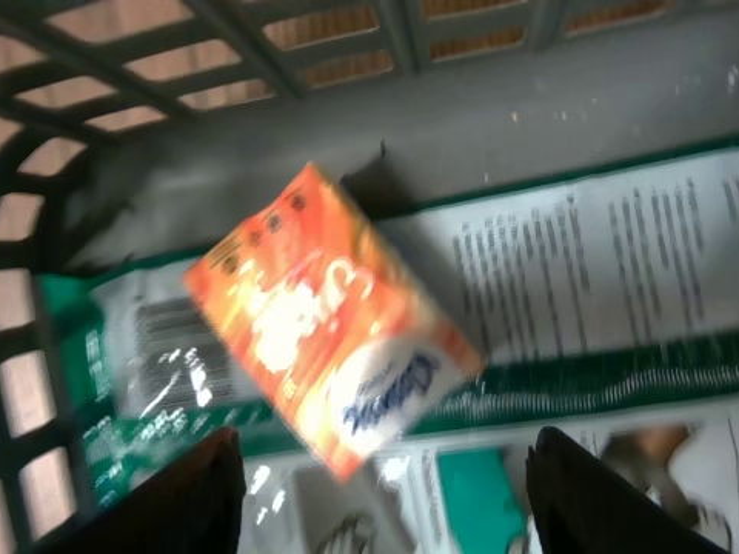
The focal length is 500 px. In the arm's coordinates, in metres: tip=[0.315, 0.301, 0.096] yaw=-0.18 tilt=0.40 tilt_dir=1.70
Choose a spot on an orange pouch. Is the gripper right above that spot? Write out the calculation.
Orange pouch: pixel (347, 345)
Spot straight below the gripper: (396, 397)
Error right in the image: about -0.013 m
Error up in the image: about 0.013 m
Image right, in the arm's axes = (cos(yaw), sin(yaw)) = (cos(-0.18), sin(-0.18)) = (0.984, -0.179)
Image up, in the arm's axes = (-sin(yaw), cos(yaw)) = (0.179, 0.984)
Move = error right * image right + error up * image up = -0.013 * (0.984, -0.179) + 0.013 * (0.179, 0.984) = (-0.010, 0.015) m
Goal = tip + move = (0.315, 0.301) + (-0.010, 0.015) = (0.305, 0.316) m
Length of the move = sqrt((-0.010)^2 + 0.015^2) = 0.018 m
Lined up (within 0.02 m)? 0.018 < 0.02, so yes
